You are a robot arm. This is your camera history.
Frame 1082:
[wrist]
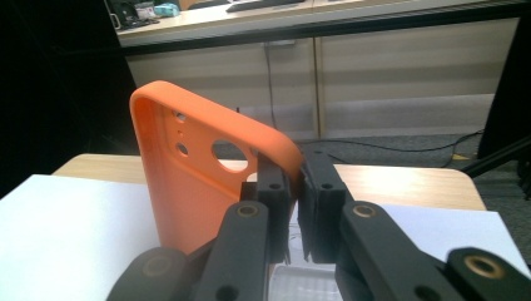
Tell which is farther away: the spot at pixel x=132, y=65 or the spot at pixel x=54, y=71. The spot at pixel x=132, y=65 sits farther back.
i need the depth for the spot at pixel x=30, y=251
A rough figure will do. The spot at pixel x=30, y=251 sits about 0.4 m away.
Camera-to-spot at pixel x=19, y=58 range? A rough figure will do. It's 1.2 m away.
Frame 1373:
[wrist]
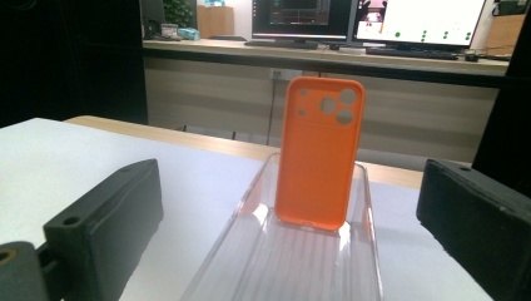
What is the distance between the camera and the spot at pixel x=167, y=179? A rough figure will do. Somewhere near 0.4 m.
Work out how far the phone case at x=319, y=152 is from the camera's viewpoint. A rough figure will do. Somewhere near 0.3 m.
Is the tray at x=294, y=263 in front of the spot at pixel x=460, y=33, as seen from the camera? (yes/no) Yes.
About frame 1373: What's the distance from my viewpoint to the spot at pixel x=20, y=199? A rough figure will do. Estimated at 0.3 m.
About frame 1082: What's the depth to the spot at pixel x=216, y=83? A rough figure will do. Looks like 1.5 m.
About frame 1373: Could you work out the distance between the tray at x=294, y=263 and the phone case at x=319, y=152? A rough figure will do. ~0.1 m
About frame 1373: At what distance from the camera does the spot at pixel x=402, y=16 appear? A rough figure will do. Its depth is about 1.5 m.
